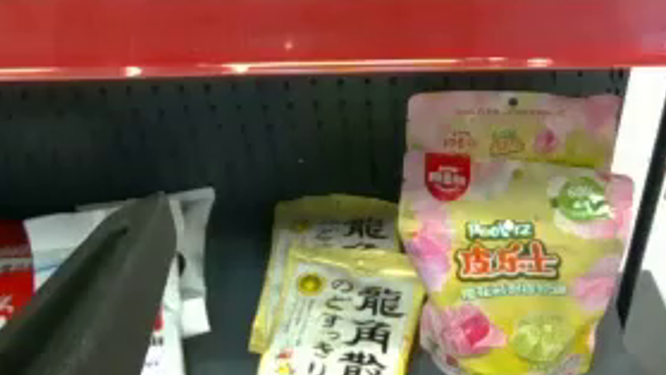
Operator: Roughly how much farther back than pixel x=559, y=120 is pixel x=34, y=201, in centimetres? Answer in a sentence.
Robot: The depth of pixel x=34, y=201 exceeds that of pixel x=559, y=120 by 22.7 centimeters.
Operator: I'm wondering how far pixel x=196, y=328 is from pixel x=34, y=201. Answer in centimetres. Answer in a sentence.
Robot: The vector from pixel x=34, y=201 to pixel x=196, y=328 has a length of 26.8 centimeters.
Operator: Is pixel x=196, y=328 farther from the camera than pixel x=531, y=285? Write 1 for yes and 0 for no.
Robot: 1
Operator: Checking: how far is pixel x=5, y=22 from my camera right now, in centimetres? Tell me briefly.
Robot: The picture puts pixel x=5, y=22 at a depth of 35.6 centimeters.
